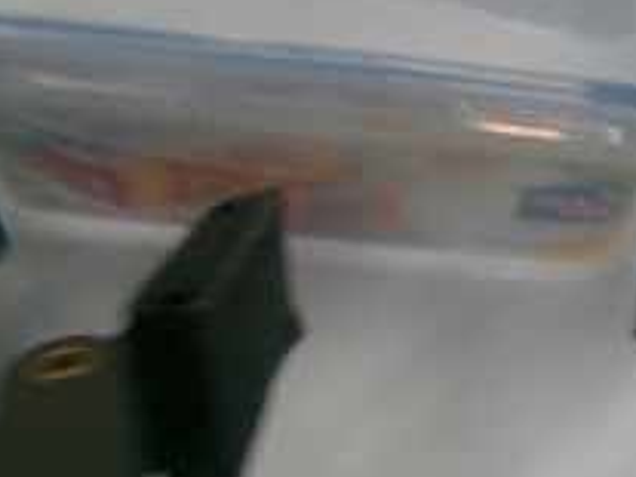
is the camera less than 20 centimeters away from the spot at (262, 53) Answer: yep
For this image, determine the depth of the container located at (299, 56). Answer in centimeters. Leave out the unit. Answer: 13.2
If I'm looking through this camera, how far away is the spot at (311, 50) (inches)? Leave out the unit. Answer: 5.2
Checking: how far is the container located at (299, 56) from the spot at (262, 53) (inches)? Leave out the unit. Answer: 0.3
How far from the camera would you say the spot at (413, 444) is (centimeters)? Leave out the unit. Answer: 15.3
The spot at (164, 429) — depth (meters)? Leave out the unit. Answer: 0.084
